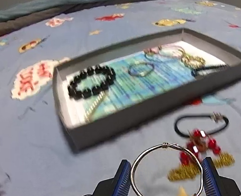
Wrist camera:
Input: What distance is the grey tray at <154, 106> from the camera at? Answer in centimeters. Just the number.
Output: 21.3
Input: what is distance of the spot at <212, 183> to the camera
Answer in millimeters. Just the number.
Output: 81
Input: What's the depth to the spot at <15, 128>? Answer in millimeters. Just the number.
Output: 252
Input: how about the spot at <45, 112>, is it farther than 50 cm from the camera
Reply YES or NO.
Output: NO
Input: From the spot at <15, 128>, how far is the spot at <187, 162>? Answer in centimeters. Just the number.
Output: 24.5
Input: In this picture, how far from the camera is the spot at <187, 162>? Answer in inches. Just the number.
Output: 6.3
